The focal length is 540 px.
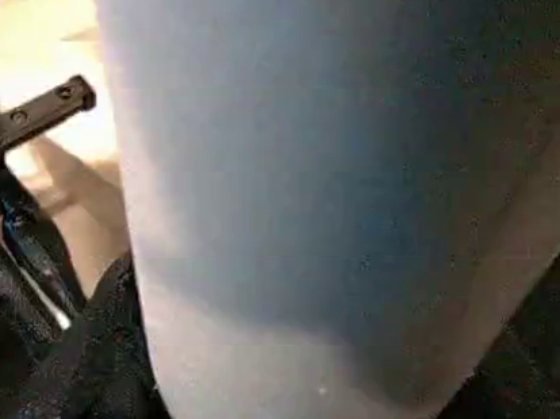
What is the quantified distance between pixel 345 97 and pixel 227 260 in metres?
0.021

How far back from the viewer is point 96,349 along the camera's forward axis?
7.5 centimetres

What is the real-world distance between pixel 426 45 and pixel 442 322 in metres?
0.032

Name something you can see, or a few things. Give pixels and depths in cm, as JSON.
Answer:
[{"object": "leaning leg", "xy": [341, 160], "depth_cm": 4.4}]

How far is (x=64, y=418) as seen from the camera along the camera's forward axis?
6.4 centimetres

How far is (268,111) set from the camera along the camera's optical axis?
0.140 ft

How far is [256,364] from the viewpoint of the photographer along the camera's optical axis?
0.062 m

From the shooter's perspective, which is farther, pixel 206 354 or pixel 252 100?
pixel 206 354

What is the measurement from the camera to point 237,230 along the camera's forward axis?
51 millimetres

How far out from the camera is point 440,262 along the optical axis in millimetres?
52

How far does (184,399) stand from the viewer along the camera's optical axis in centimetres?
7.2

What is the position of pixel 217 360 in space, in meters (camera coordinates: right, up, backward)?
(-0.008, -0.018, -0.063)

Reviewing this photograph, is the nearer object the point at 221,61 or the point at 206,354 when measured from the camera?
the point at 221,61

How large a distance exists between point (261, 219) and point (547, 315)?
0.756 ft

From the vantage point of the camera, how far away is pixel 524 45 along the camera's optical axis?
39 millimetres

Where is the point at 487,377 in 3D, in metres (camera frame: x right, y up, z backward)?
(0.029, -0.024, -0.078)

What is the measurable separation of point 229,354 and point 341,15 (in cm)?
4.0

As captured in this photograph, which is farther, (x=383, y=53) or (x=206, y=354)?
(x=206, y=354)
